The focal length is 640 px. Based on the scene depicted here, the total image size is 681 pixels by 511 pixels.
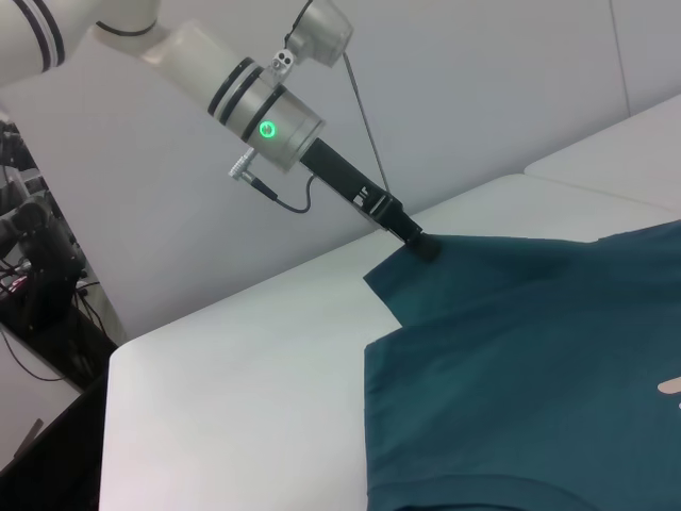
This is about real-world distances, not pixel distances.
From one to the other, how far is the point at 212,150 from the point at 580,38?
1.880 feet

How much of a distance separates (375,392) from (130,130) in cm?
47.8

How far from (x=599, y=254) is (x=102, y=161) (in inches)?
22.98

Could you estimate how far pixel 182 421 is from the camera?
24.04 inches

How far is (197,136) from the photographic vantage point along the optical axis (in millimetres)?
830

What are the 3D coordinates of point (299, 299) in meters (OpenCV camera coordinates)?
(-0.058, 0.050, 0.792)

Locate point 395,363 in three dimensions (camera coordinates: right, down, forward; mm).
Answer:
(42, 90, 556)

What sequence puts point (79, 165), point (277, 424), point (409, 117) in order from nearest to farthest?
point (277, 424)
point (79, 165)
point (409, 117)

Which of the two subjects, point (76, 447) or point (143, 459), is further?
point (76, 447)

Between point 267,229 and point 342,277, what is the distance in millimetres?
152

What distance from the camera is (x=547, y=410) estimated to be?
43.7cm

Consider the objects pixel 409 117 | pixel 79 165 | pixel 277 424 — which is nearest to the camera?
pixel 277 424

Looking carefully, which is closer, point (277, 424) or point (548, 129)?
point (277, 424)

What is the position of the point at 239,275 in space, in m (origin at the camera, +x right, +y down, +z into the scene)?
(-0.151, 0.023, 0.913)

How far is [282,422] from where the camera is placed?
0.552 meters

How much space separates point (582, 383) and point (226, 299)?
21.34 inches

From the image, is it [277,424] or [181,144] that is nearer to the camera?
[277,424]

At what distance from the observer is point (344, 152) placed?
914mm

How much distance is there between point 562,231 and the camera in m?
0.707

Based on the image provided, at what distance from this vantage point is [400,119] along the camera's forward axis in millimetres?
923

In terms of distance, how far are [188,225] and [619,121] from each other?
2.285ft

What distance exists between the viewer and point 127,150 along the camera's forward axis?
807 millimetres

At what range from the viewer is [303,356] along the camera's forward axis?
0.649 meters
